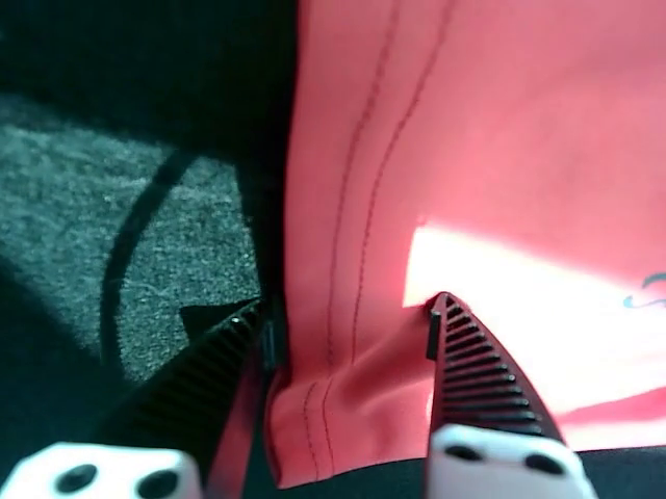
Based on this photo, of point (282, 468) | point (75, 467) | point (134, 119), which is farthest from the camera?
point (282, 468)

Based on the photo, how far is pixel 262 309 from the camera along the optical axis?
0.12 meters

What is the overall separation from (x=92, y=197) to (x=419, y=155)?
7.6 centimetres

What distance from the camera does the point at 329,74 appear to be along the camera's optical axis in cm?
9.7

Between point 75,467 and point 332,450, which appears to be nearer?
point 75,467

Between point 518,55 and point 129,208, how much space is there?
94mm

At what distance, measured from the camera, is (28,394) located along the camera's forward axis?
135 mm

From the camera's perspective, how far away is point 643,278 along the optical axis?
133 millimetres

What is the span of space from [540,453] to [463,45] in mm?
78

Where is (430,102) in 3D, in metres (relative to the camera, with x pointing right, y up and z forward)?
(0.024, 0.030, 0.103)

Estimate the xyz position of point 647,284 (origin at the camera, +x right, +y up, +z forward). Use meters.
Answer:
(0.092, -0.012, 0.134)

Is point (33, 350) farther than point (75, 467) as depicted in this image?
Yes

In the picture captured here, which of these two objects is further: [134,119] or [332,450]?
[332,450]

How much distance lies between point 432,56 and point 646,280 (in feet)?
0.30

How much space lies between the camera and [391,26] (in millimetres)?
94

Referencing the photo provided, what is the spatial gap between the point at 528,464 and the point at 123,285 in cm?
9.9

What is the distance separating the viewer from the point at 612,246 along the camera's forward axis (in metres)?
0.13

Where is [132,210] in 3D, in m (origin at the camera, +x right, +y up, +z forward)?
(-0.045, 0.008, 0.112)

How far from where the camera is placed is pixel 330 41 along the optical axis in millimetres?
95

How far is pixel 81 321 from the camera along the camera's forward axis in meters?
0.13

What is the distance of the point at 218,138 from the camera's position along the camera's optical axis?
10.6 cm

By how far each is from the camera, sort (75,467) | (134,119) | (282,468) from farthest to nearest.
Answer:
(282,468) → (134,119) → (75,467)

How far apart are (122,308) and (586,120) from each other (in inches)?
4.93
